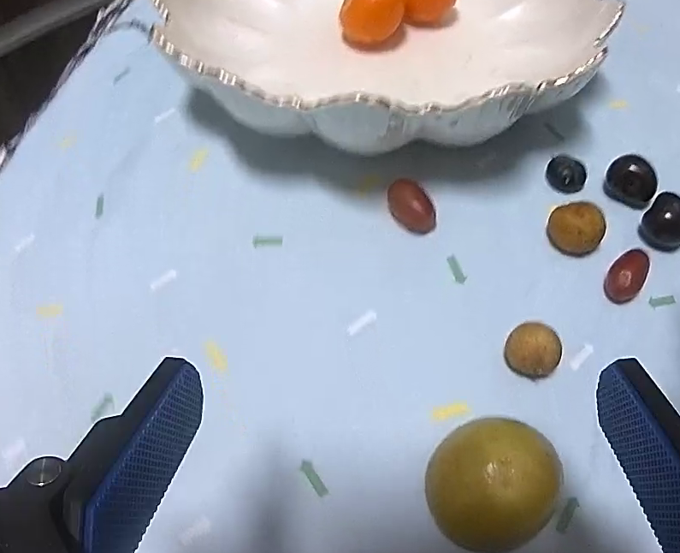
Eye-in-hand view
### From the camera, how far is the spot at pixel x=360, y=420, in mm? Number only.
205

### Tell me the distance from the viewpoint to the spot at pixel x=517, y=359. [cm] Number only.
20.0

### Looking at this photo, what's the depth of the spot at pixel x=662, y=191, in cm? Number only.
22.9

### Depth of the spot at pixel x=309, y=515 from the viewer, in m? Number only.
0.186

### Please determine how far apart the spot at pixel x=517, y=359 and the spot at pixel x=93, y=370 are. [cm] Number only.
18.5

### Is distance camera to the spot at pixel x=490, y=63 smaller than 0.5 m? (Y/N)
Y.

